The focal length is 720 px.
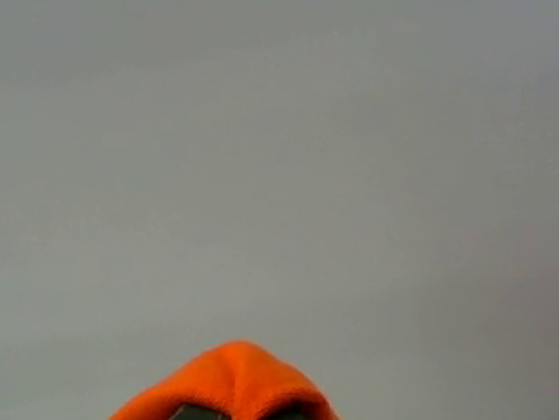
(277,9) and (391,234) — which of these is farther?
(391,234)

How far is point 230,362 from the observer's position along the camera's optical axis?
0.397 feet

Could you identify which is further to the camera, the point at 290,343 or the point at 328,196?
the point at 290,343

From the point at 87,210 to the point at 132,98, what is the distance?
119mm

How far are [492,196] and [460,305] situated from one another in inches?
4.60

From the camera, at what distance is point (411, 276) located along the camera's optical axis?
684mm

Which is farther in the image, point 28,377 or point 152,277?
point 28,377

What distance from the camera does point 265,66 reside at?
0.595 m

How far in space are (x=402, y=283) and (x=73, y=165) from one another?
1.069 feet

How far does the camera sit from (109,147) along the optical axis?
24.75 inches

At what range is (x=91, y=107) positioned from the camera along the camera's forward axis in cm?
61.2

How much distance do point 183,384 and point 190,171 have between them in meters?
0.526

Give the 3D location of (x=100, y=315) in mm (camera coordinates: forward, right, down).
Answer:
(710, -182, 107)

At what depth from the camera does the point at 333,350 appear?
726mm

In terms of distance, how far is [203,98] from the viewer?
0.608m

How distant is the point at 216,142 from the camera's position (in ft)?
2.050

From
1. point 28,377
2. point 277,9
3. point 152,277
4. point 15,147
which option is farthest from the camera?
point 28,377

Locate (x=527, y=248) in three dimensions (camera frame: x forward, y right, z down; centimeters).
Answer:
(66.9, 22.8, 3.7)

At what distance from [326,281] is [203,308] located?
4.94 inches

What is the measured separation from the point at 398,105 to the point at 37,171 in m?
0.323

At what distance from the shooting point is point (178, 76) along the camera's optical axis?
599 millimetres

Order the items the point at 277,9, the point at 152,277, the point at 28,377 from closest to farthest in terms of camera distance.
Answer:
the point at 277,9
the point at 152,277
the point at 28,377

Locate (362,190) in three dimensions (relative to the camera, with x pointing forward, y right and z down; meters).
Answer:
(0.644, 0.073, -0.016)
